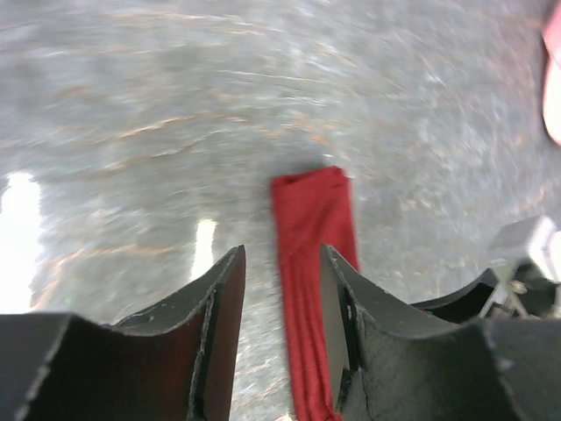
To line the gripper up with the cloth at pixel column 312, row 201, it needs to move 2.7 centimetres right.
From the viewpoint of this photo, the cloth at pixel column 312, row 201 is 32.3 centimetres away.
